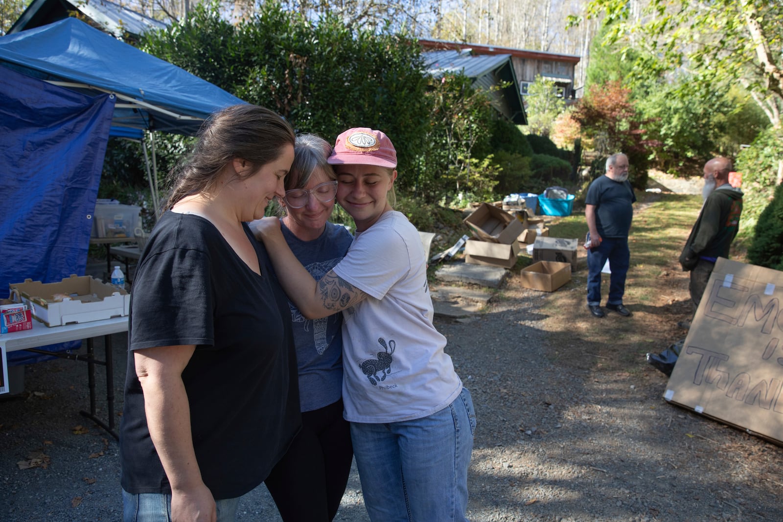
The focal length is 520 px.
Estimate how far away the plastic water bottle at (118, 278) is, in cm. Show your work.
Opposite edges: (117, 265), (117, 288)
Physical size ≈ 16.8 cm
Size in pixels = 288 - 265 = 23 px
Distance = focal length · physical size / size in pixels = 520 · 16.8 / 23 = 379.8 cm
